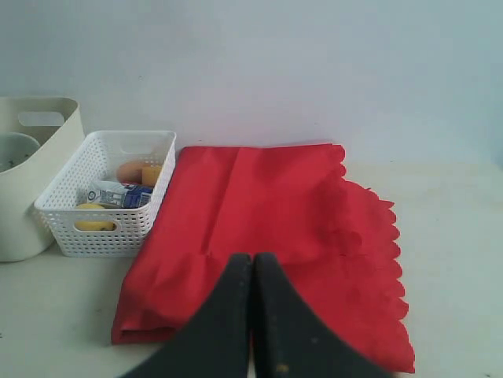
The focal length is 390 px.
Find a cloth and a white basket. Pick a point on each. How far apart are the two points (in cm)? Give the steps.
Cloth: pixel (284, 201), depth: about 61.5 cm
White basket: pixel (105, 150), depth: about 67.0 cm
Difference in the image plane: about 31.4 cm
Depth difference = 67.0 - 61.5 = 5.5 cm
Distance = sqrt(difference in the image plane^2 + depth difference^2) = sqrt(31.4^2 + 5.5^2) = 31.9 cm
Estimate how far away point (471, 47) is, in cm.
60.8
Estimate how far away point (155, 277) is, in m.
0.449
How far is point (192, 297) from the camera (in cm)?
42.7
